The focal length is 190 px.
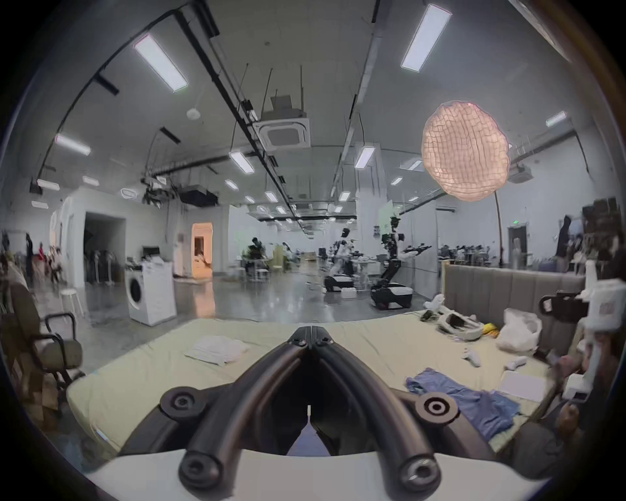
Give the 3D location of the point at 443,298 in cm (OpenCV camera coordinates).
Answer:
(87.2, 32.1, 102.2)

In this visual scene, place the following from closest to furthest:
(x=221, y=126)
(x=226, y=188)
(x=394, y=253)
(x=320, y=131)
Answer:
(x=394, y=253) < (x=221, y=126) < (x=320, y=131) < (x=226, y=188)

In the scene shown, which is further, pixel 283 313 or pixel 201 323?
pixel 283 313

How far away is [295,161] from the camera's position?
294.03 inches

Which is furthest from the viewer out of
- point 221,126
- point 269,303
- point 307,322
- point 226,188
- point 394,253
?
point 226,188

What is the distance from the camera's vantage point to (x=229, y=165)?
21.413 feet

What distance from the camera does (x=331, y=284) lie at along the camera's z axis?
13.997ft

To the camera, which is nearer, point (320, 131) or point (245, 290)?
point (245, 290)

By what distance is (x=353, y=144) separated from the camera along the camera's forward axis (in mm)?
6200

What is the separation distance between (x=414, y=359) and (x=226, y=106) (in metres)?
6.235

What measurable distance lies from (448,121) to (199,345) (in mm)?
2223

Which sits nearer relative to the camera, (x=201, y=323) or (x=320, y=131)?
(x=201, y=323)

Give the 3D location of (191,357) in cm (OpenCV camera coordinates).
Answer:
(-56.8, 49.5, 64.7)

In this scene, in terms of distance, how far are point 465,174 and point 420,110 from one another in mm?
4910

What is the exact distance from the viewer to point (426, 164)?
1.386m

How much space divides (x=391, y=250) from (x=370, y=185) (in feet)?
14.204

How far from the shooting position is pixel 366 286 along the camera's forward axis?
13.913 ft

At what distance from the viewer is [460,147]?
39.74 inches

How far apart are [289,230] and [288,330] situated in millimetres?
6955

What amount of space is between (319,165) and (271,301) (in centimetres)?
651.8

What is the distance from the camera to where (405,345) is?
787 mm

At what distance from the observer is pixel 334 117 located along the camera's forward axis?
4759 mm

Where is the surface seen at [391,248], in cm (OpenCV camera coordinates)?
(128.5, -4.2, 290.2)
